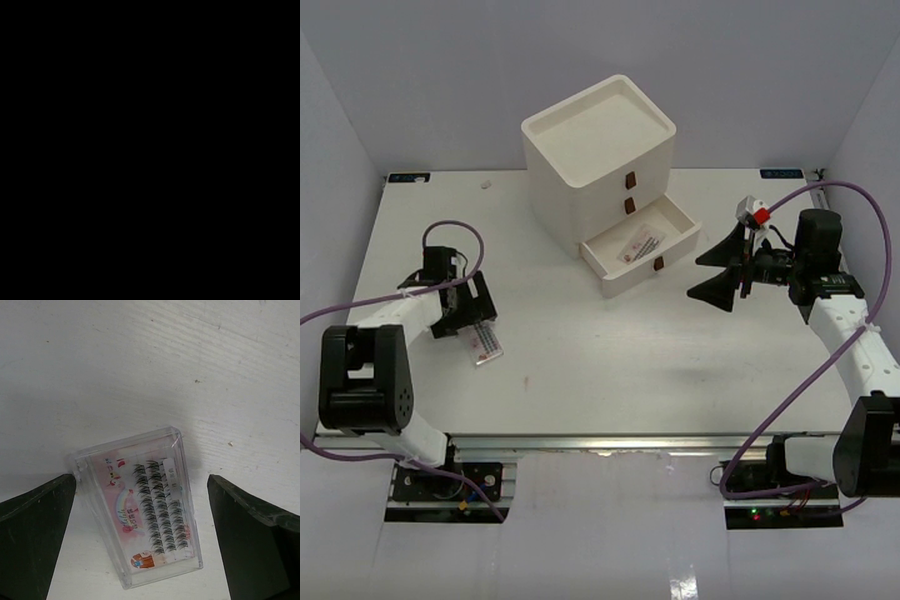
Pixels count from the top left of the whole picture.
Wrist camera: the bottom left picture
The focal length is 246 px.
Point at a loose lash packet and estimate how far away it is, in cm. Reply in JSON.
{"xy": [141, 534], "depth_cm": 17.8}
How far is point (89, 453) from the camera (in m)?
0.14
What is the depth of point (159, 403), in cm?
13.8
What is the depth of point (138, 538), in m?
0.18
